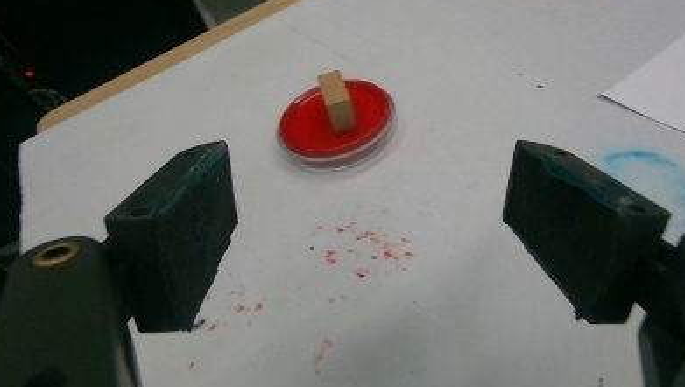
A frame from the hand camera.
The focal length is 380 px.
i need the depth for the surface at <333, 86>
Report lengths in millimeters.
232 millimeters
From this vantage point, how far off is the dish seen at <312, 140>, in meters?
0.239 meters
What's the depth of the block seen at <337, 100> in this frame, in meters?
0.220 meters
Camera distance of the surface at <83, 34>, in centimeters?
144.1 centimeters
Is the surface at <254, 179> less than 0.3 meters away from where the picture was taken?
yes
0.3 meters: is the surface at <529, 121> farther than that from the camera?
no
